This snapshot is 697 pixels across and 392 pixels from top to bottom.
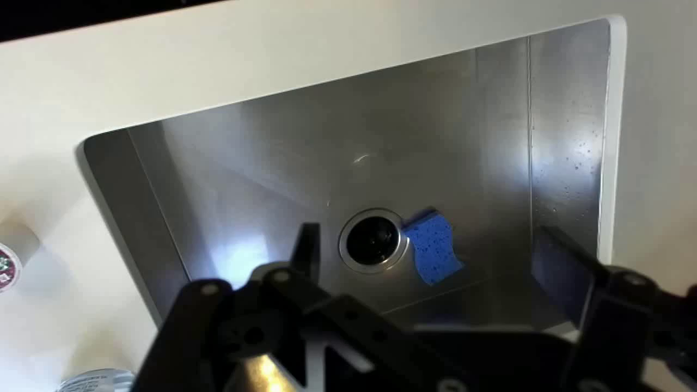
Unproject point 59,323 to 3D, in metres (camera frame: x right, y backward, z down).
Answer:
(-0.282, -0.385, 0.121)

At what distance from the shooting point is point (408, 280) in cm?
66.9

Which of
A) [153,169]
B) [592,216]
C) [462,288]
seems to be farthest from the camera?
[462,288]

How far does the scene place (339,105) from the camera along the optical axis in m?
0.539

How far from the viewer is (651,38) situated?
0.437 m

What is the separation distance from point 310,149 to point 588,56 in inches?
14.18

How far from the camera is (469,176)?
62.9 cm

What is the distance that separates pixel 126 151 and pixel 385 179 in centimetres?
33.9

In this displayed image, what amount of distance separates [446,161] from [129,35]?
17.34 inches

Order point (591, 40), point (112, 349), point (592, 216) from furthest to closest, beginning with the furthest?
point (592, 216)
point (591, 40)
point (112, 349)

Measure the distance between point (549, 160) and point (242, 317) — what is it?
0.600 m

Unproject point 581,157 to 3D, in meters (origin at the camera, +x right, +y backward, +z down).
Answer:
(0.312, -0.544, -0.054)

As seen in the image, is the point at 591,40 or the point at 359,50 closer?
the point at 359,50

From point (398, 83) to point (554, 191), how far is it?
29.9 centimetres

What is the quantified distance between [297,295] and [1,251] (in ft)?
1.066

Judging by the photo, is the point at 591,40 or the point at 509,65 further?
the point at 509,65

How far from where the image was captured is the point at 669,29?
0.439 metres

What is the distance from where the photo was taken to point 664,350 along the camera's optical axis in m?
0.114

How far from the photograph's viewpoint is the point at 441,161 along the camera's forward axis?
1.994 feet

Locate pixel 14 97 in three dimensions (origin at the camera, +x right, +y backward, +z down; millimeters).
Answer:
(-264, -314, -79)

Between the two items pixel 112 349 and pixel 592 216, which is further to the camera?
pixel 592 216

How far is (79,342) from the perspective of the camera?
0.396 meters

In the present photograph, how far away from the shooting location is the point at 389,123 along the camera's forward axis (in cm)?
56.5
